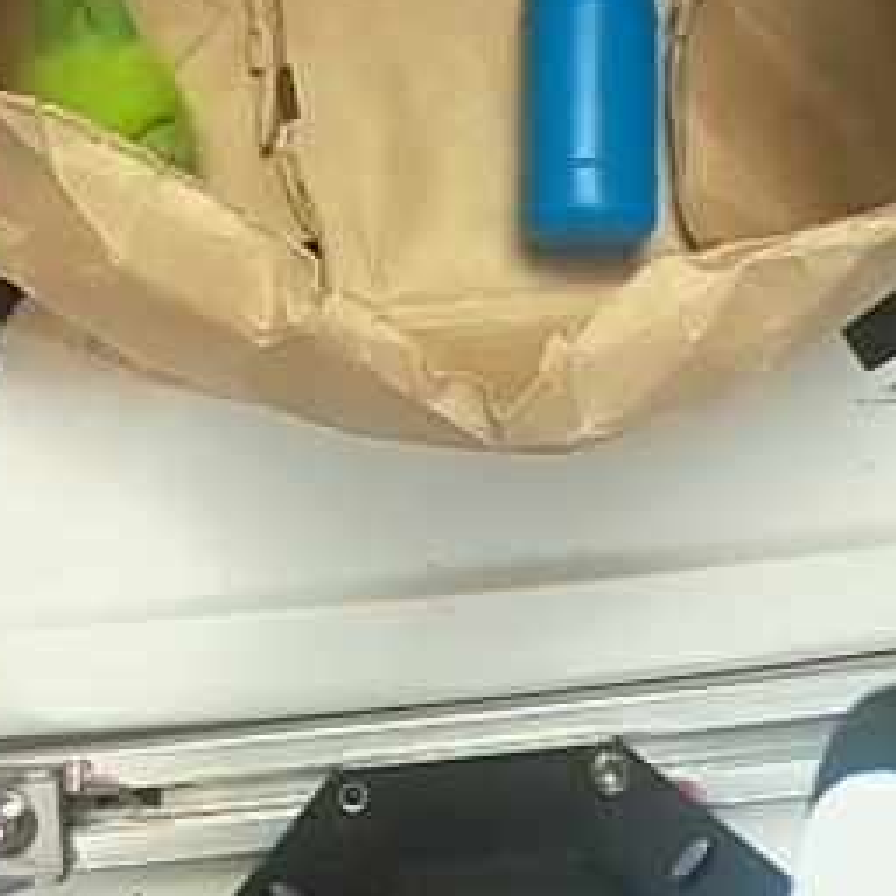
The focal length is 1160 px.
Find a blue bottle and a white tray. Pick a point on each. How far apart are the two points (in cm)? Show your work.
Blue bottle: at (593, 61), depth: about 27.1 cm
White tray: at (435, 533), depth: about 29.0 cm
Gap across the image: about 11.9 cm
Depth gap = 29.0 - 27.1 = 1.9 cm
Straight-line distance = sqrt(gap across the image^2 + depth gap^2) = sqrt(11.9^2 + 1.9^2) = 12.1 cm
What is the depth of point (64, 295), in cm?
19.1
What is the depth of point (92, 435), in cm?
29.5
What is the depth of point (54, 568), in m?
0.29
